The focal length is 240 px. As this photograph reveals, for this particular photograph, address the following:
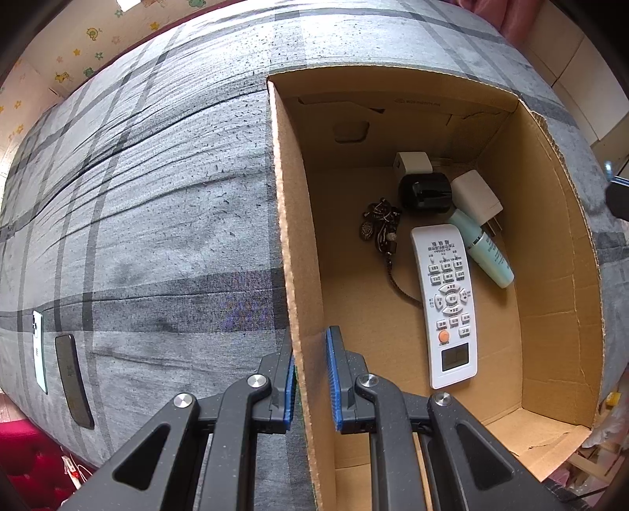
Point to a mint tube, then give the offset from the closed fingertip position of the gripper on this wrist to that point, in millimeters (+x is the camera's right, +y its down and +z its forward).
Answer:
(486, 250), offset (154, -53, 40)

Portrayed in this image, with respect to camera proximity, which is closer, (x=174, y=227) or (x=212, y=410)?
(x=212, y=410)

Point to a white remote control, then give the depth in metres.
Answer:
(448, 307), 0.167 metres

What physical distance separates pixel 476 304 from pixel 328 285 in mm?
140

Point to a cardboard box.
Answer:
(558, 244)

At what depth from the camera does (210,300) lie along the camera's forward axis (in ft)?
0.687

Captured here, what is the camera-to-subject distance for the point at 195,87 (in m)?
0.282

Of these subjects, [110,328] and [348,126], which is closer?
[348,126]

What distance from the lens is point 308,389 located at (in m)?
0.084

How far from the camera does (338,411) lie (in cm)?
7.1

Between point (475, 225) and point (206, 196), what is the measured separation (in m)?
0.267

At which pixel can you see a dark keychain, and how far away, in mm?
[379, 226], 199 mm

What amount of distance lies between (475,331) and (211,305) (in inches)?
9.23

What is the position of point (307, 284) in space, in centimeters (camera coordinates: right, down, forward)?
(-0.1, 0.6, 11.0)

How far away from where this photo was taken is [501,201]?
0.185m

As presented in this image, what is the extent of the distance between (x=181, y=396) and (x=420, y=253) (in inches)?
6.97

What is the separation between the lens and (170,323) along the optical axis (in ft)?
0.686

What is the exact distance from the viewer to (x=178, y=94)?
0.287m

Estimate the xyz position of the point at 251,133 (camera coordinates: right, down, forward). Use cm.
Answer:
(-6.8, -16.0, 24.1)

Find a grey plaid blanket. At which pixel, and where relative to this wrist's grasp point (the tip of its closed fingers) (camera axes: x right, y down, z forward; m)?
(157, 197), offset (-0.186, -0.126, 0.113)

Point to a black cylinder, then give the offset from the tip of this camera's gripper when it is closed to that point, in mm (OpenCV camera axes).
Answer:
(425,193), offset (94, -99, 45)

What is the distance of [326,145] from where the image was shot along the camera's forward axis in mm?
185

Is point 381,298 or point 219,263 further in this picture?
point 219,263
